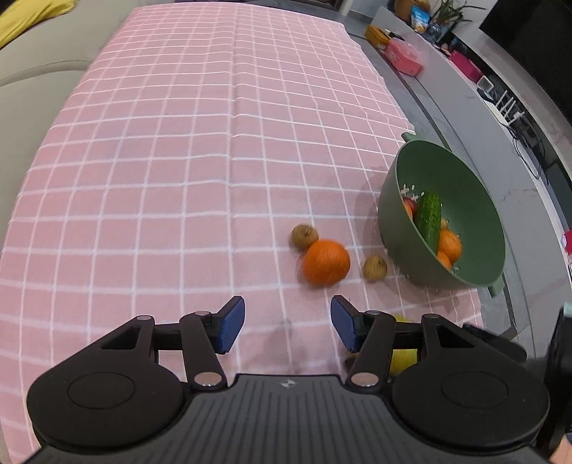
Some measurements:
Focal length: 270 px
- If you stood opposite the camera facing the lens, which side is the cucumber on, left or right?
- left
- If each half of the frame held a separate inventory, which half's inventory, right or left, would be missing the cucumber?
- left
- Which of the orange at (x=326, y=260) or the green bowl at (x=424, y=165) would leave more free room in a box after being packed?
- the orange
